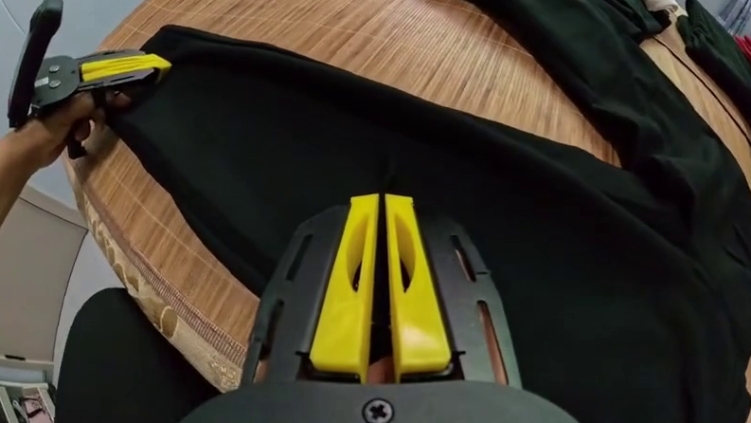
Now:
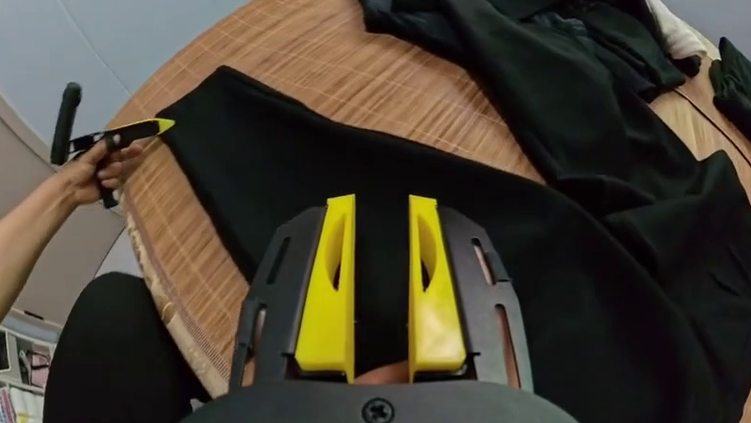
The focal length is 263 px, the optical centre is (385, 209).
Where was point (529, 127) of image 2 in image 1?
[558, 57]
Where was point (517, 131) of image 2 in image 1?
[545, 60]
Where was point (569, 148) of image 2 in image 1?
[595, 78]
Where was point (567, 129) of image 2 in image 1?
[590, 60]
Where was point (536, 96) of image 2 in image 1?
[557, 28]
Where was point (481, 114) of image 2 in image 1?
[503, 45]
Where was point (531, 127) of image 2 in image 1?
[560, 57]
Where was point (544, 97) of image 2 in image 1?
[564, 30]
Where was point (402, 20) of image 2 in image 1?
out of view
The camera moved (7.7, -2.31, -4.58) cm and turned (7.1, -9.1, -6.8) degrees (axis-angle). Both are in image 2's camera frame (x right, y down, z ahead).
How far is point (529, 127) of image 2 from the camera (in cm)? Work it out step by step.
Match in image 1: (558, 57)
Lens distortion: too large to triangulate
Depth ≈ 24.0 cm
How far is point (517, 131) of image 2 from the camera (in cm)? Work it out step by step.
Match in image 1: (545, 60)
Lens distortion: too large to triangulate
Depth ≈ 25.3 cm
